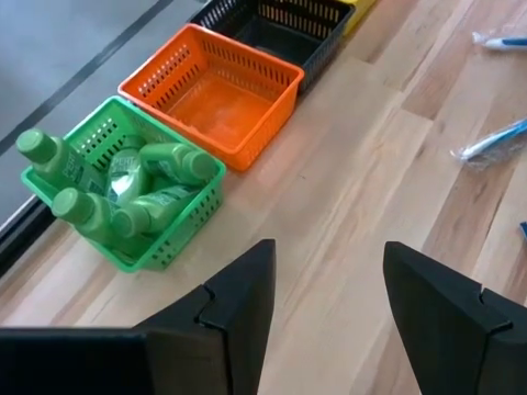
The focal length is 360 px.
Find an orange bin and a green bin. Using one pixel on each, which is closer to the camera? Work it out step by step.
Orange bin: pixel (214, 92), depth ≈ 40.6 cm
Green bin: pixel (138, 255), depth ≈ 28.9 cm
Depths: 28.9 < 40.6
Answer: green bin
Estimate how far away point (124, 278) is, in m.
0.319
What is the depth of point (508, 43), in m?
0.407
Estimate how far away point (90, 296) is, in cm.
31.4
